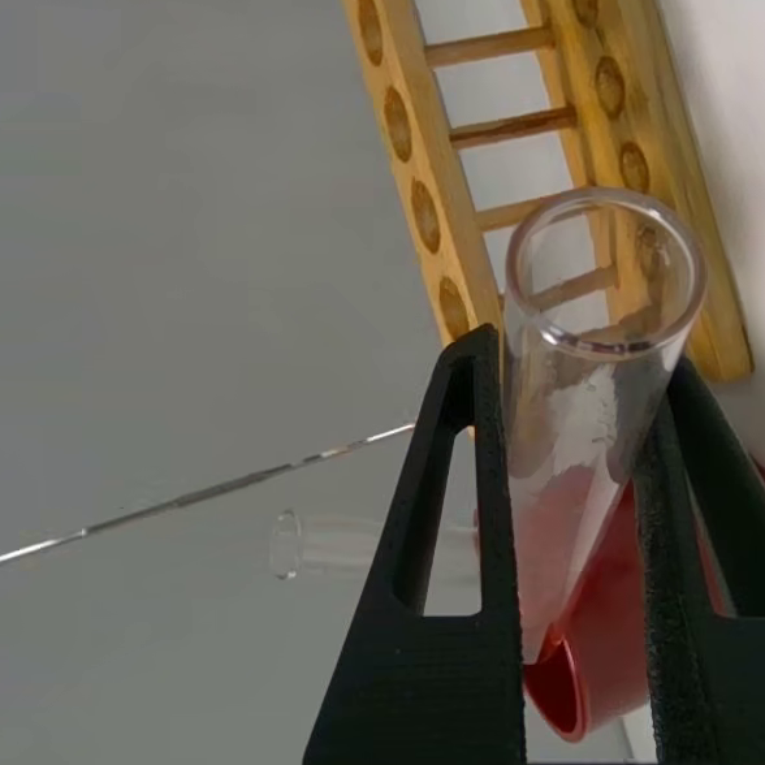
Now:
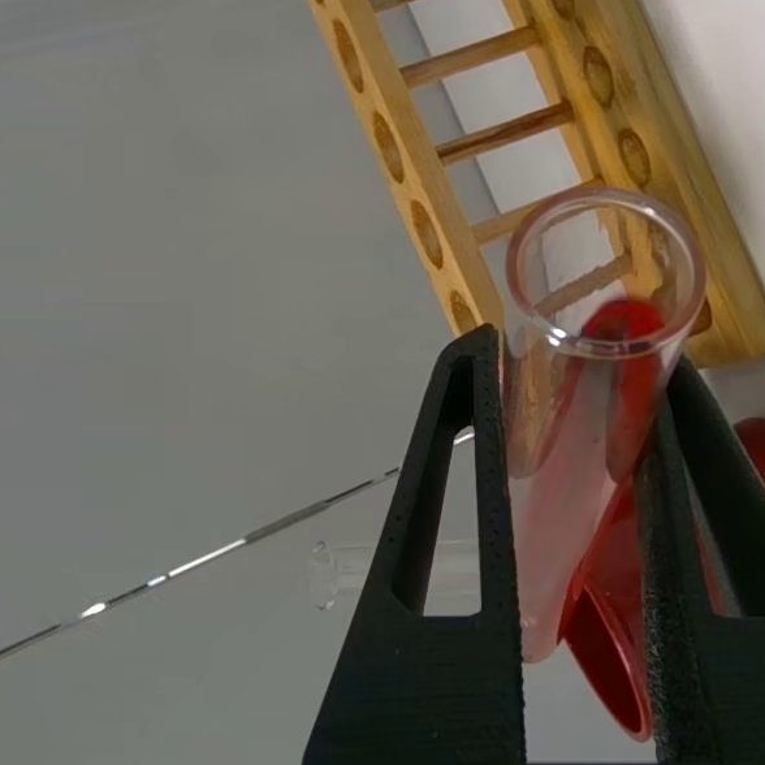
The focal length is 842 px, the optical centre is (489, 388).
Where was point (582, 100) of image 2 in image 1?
[588, 108]
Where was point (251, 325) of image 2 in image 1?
[209, 284]
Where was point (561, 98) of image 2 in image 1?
[566, 102]
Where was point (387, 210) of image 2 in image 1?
[362, 187]
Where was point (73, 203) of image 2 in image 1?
[37, 132]
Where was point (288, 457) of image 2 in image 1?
[230, 423]
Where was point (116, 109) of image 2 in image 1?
[96, 42]
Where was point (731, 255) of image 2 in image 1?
[717, 279]
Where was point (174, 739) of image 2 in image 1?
[75, 699]
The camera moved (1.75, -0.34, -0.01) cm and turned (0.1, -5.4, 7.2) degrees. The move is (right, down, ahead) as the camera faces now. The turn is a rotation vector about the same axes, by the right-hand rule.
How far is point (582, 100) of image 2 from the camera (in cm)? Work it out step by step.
In image 1: (588, 108)
Lens distortion: small
Without the rotation = (588, 108) rotated by (-0.1, 5.4, -7.2) degrees = (633, 90)
Parallax in x = 633 - 582 = 51 px
Pixels from centre = 633 - 489 = 144 px
Depth = (focal length * move right - pixels from centre * move ahead) / parallax = (842 * 1.75 - 144 * (-0.01)) / 51 = (1473.5 - (-1.44)) / 51 = 1474.94 / 51 = 28.9 cm
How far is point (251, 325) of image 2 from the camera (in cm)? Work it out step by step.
In image 1: (209, 284)
Lens distortion: small
Without the rotation = (209, 284) rotated by (-0.1, 5.4, -7.2) degrees = (284, 318)
Parallax in x = 284 - 251 = 33 px
Pixels from centre = 284 - 489 = -205 px
Depth = (focal length * move right - pixels from centre * move ahead) / parallax = (842 * 1.75 - (-205) * (-0.01)) / 33 = (1473.5 - 2.05) / 33 = 1471.45 / 33 = 44.6 cm
